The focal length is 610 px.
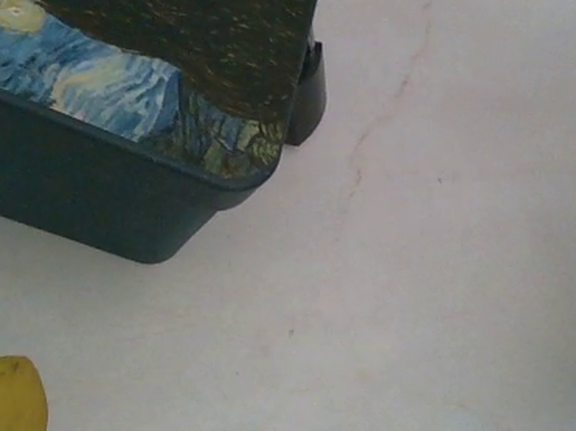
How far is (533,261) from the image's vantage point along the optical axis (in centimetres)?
28.3

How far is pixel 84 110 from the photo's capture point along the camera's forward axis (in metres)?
0.131

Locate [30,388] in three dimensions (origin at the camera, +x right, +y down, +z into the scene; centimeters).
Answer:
(-3.9, 2.6, 9.6)

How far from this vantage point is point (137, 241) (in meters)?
0.183

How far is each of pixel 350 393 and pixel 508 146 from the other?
15.6 centimetres

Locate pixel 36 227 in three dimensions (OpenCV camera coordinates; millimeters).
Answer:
(-76, 3, 190)

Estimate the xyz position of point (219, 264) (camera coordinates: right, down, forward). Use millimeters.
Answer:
(-23, 16, 215)

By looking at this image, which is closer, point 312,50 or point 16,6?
point 16,6

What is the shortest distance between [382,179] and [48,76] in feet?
0.524

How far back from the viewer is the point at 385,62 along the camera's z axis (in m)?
0.284

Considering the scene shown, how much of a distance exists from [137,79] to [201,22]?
2.5 centimetres

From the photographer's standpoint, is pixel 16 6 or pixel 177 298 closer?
pixel 16 6

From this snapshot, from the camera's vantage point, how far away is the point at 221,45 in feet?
0.499

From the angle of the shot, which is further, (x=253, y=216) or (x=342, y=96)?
(x=342, y=96)

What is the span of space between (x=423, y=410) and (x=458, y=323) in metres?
0.040

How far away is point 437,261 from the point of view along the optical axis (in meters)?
0.258

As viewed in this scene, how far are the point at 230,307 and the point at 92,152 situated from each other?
0.090 m

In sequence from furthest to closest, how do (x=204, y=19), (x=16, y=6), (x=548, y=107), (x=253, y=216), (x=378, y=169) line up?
(x=548, y=107) → (x=378, y=169) → (x=253, y=216) → (x=204, y=19) → (x=16, y=6)

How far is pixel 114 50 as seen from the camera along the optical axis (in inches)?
5.45

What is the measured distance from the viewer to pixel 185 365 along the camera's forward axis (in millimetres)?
199

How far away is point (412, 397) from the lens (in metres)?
0.230

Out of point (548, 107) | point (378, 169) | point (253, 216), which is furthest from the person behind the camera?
point (548, 107)

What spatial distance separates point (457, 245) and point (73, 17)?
7.35 inches
